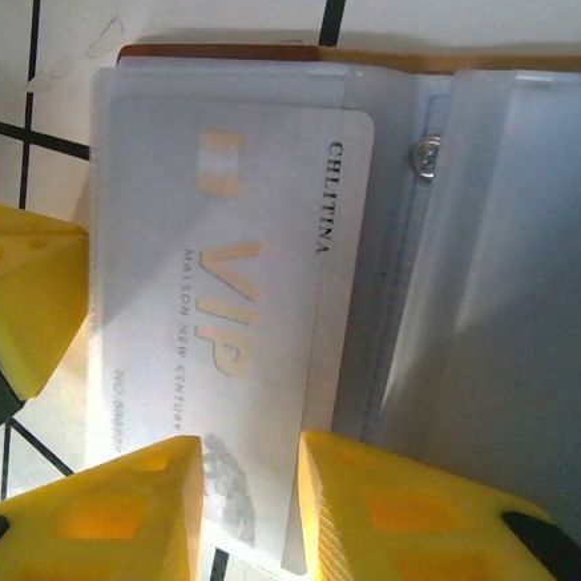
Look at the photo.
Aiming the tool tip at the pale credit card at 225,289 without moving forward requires 0.4cm left and 2.7cm up.
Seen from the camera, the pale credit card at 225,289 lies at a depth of 9.3cm.
